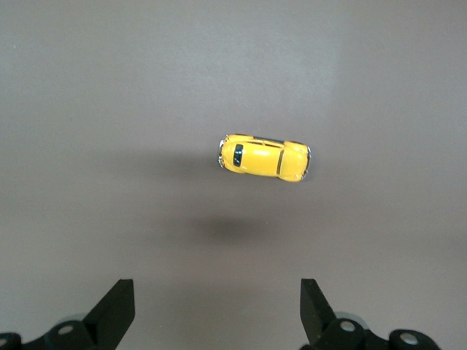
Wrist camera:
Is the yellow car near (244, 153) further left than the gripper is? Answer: No.
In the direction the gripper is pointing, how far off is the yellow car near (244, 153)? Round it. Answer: 17cm.
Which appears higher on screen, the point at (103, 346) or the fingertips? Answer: The fingertips.
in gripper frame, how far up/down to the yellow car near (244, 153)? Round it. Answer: Up 8cm.
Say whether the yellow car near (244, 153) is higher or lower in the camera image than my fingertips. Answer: Higher.
